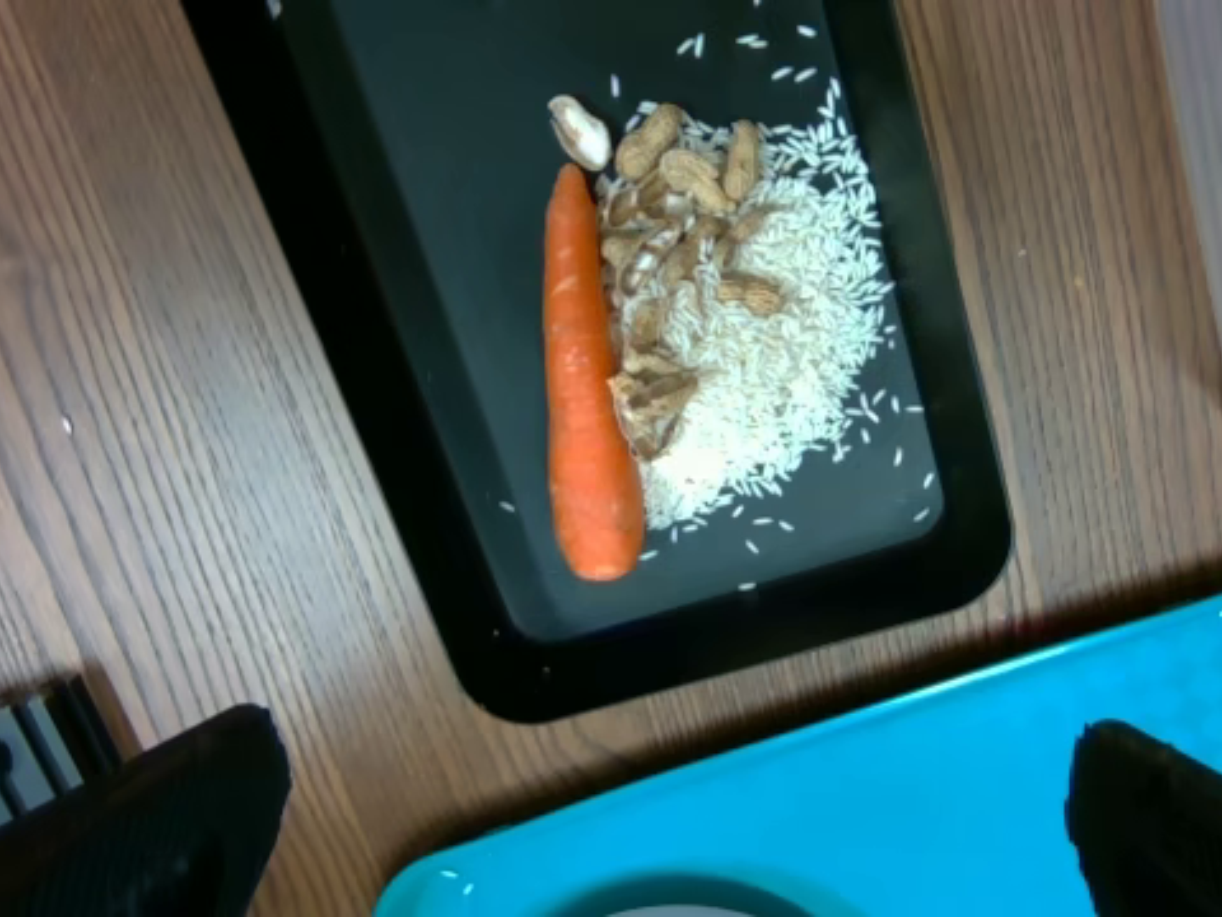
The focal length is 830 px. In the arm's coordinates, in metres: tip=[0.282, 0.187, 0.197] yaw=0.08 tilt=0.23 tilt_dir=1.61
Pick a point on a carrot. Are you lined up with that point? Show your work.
Carrot: at (594, 485)
Spot straight below the gripper: (673, 442)
Error right in the image ~ -0.025 m
Error up in the image ~ -0.014 m
Image right, in the arm's axes = (cos(yaw), sin(yaw)) = (cos(0.08), sin(0.08)) = (0.997, 0.080)
Image up, in the arm's axes = (-sin(yaw), cos(yaw)) = (-0.080, 0.997)
Move = error right * image right + error up * image up = -0.025 * (0.997, 0.080) + (-0.014) * (-0.080, 0.997) = (-0.024, -0.016) m
Target = tip + move = (0.282, 0.187) + (-0.024, -0.016) = (0.258, 0.171) m
Length of the move = sqrt((-0.024)**2 + (-0.016)**2) = 0.029 m
Lined up (within 0.02 m)? 0.029 >= 0.02, so no
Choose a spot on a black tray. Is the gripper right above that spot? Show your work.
Black tray: at (418, 284)
Spot straight below the gripper: (673, 442)
Error right in the image ~ -0.087 m
Error up in the image ~ 0.048 m
Image right, in the arm's axes = (cos(yaw), sin(yaw)) = (cos(0.08), sin(0.08)) = (0.997, 0.080)
Image up, in the arm's axes = (-sin(yaw), cos(yaw)) = (-0.080, 0.997)
Move = error right * image right + error up * image up = -0.087 * (0.997, 0.080) + 0.048 * (-0.080, 0.997) = (-0.091, 0.041) m
Target = tip + move = (0.282, 0.187) + (-0.091, 0.041) = (0.191, 0.228) m
Length of the move = sqrt((-0.091)**2 + 0.041**2) = 0.100 m
Lined up (within 0.02 m)? 0.100 >= 0.02, so no
